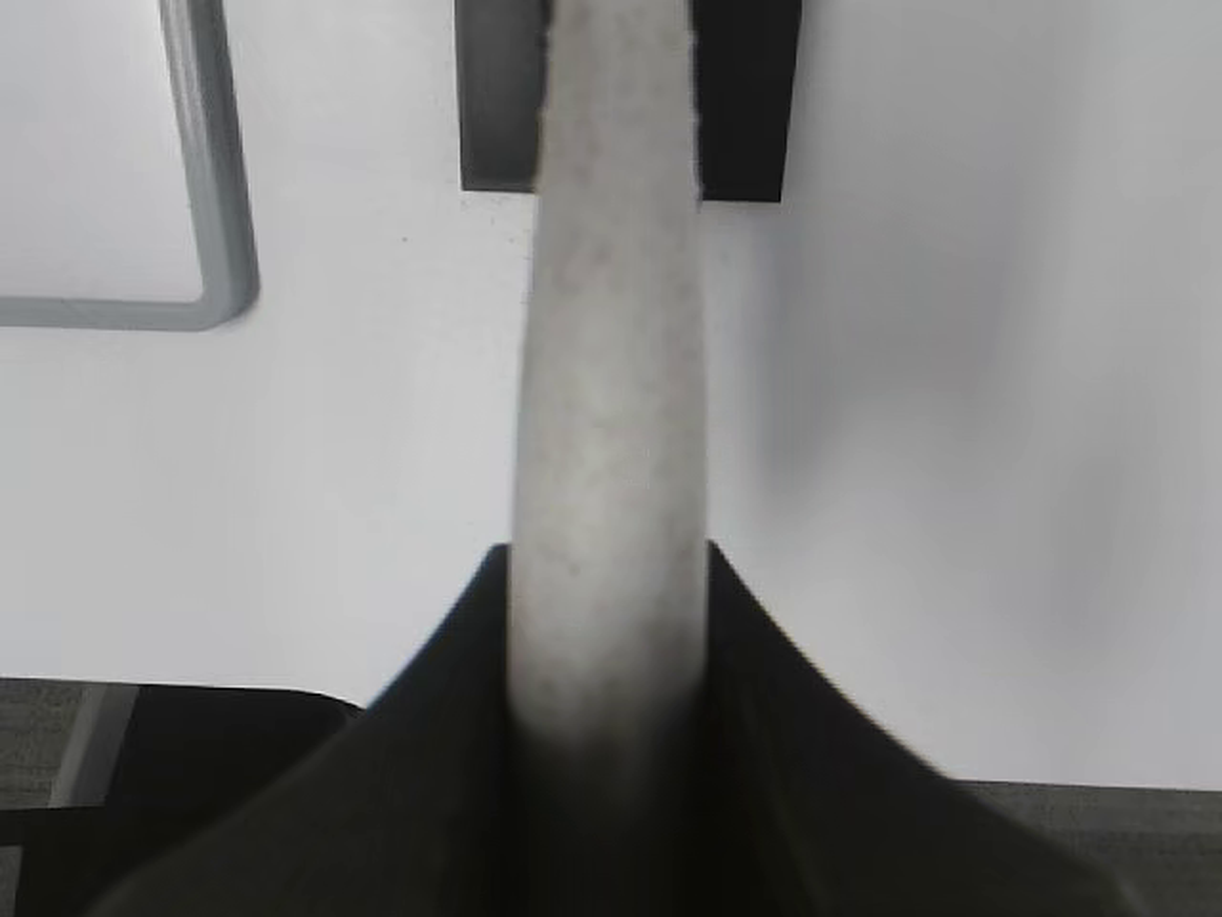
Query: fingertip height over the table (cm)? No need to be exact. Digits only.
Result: 14
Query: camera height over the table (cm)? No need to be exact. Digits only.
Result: 24
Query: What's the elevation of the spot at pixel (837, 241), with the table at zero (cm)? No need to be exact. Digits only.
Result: 0
